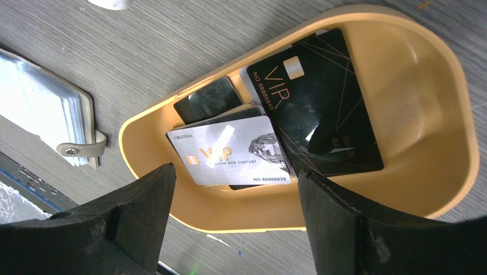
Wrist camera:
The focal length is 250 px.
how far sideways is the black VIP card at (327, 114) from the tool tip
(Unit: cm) 5.2 cm to the right or so.
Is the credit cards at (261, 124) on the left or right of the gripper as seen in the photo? Right, judging by the image.
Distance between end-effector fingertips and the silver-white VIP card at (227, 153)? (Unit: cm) Looks like 2.7 cm.
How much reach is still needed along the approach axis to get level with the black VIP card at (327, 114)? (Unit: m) Around 0.018 m forward.
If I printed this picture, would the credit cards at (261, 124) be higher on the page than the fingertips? Yes.
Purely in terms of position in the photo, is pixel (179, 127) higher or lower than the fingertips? Pixel (179, 127) is higher in the photo.
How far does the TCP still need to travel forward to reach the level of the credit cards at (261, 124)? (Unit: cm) It's 2.3 cm.
